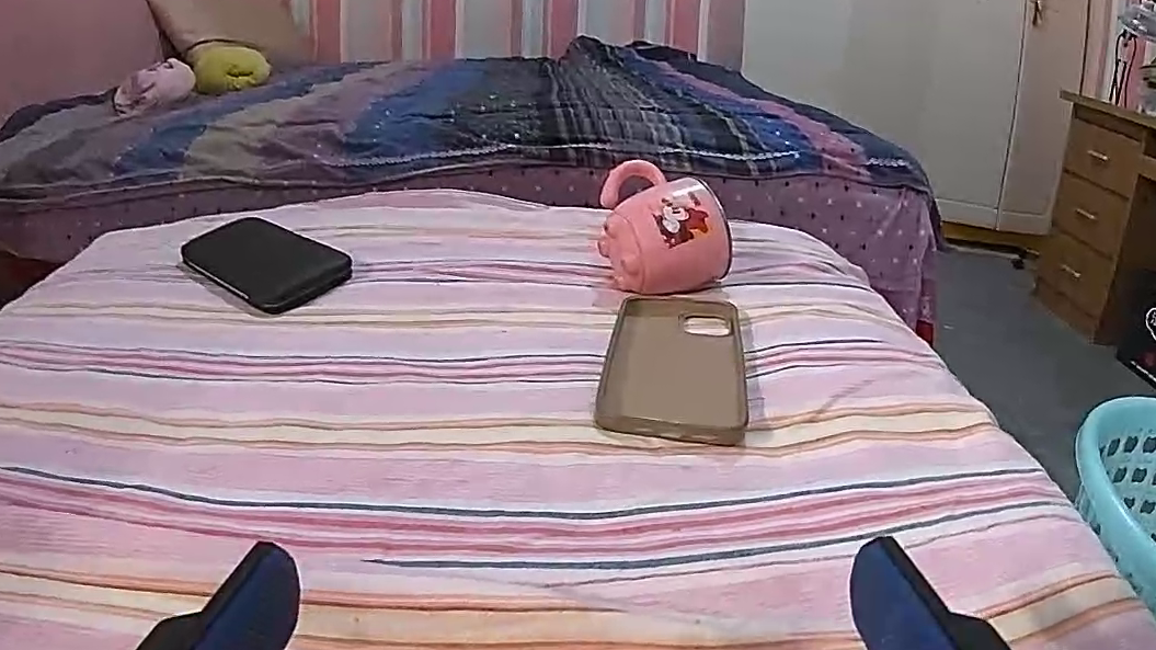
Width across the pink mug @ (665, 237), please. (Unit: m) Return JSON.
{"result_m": 0.084}
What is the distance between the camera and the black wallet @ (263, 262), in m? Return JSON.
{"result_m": 0.468}
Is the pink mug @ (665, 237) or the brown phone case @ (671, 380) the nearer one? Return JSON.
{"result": "brown phone case"}
